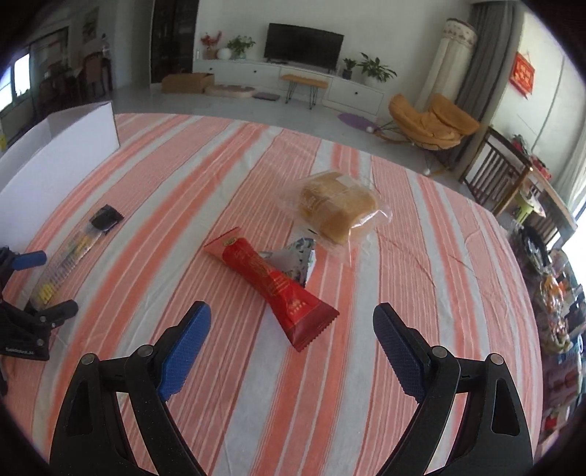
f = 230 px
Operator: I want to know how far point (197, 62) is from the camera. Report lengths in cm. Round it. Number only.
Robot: 202
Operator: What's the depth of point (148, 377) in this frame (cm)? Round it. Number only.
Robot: 5
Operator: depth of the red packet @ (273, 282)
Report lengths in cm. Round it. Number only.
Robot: 17
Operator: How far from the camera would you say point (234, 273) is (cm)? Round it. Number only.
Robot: 21
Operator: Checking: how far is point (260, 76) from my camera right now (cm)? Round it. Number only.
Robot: 209
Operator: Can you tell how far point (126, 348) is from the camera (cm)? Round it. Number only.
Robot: 14
